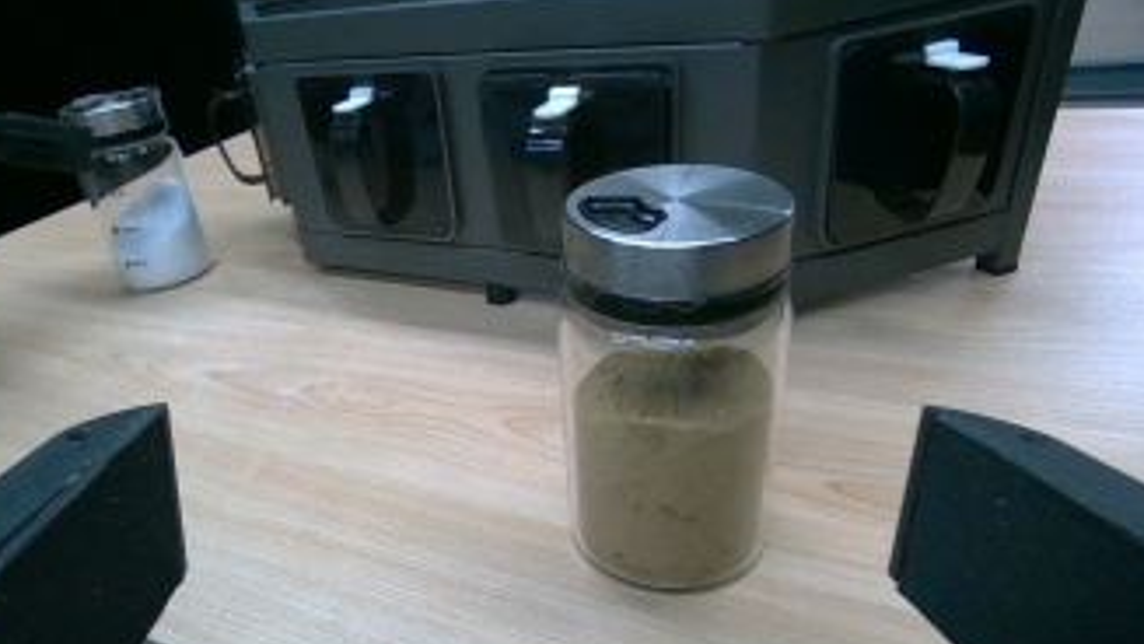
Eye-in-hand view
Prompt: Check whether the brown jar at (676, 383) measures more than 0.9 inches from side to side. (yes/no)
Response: Yes.

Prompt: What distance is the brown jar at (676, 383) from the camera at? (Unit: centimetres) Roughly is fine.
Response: About 18 centimetres.

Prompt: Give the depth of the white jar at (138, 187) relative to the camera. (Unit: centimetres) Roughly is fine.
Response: About 42 centimetres.

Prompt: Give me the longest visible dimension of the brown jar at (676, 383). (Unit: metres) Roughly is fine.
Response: About 0.11 metres.

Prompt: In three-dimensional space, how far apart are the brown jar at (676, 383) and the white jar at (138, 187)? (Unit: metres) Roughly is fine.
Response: About 0.36 metres.

